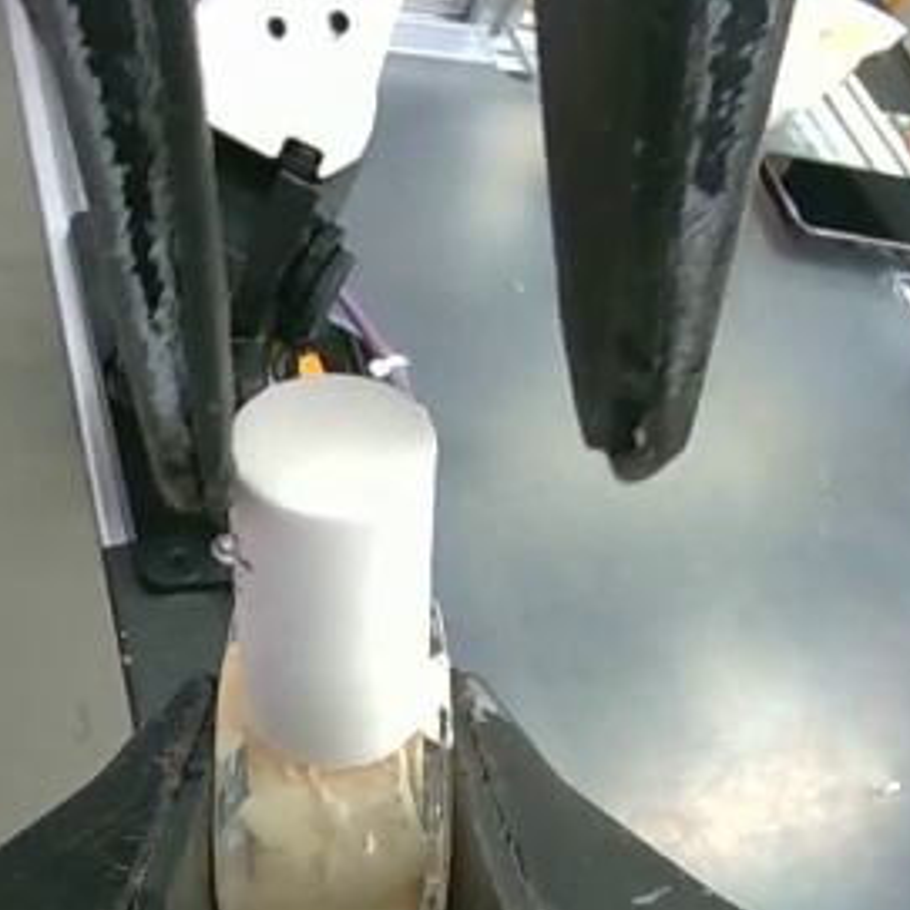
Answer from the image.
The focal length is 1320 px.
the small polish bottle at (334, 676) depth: 10 centimeters
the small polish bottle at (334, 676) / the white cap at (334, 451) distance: 2 centimeters
